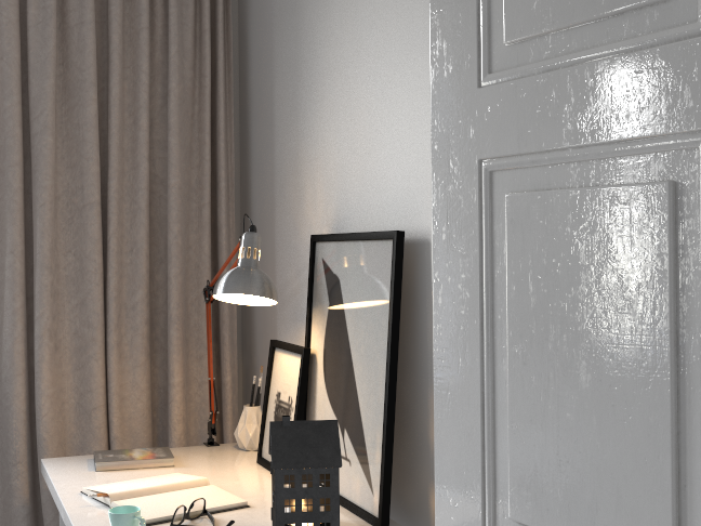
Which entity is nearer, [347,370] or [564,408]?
[564,408]

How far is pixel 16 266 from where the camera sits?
9.02 feet

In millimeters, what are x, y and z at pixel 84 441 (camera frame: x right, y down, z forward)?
(-793, 531, 2832)

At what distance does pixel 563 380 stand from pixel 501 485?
8.9 inches

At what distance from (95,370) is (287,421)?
3.75ft

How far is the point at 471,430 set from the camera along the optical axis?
1542 millimetres

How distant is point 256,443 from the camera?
2.74 meters

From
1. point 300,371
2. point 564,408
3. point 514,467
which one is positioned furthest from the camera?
point 300,371

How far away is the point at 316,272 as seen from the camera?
2402 mm

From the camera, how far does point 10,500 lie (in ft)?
9.05

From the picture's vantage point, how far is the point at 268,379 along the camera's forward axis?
259 centimetres

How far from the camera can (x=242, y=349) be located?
3166mm

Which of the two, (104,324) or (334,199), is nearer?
(334,199)

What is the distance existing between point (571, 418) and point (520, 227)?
285mm

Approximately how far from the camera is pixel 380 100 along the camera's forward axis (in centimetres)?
217

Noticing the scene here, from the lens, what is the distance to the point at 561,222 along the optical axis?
1366mm

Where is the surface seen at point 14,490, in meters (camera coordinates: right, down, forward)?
(-0.98, 0.66, 2.75)

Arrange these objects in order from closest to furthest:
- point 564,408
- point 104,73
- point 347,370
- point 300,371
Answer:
point 564,408 → point 347,370 → point 300,371 → point 104,73

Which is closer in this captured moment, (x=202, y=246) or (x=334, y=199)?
(x=334, y=199)

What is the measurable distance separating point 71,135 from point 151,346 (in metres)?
0.69

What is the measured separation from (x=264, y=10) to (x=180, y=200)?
64cm

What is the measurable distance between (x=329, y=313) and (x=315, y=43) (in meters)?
0.73

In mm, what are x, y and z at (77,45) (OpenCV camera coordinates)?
(-821, -652, 2835)
